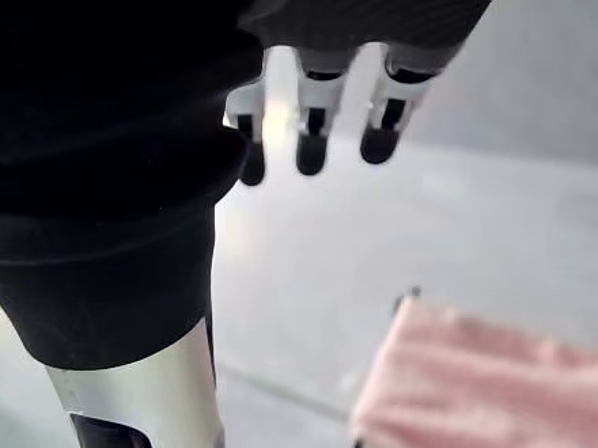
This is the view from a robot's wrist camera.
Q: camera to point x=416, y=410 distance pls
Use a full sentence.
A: The range from the camera to point x=416, y=410 is 49.5 centimeters.
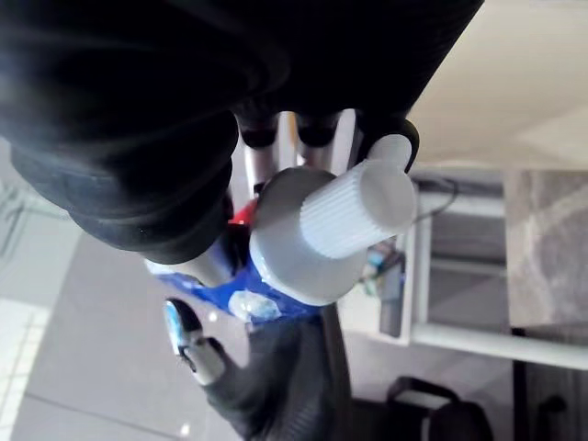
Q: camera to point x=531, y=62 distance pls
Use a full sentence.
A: The range from the camera to point x=531, y=62 is 15.4 centimeters.
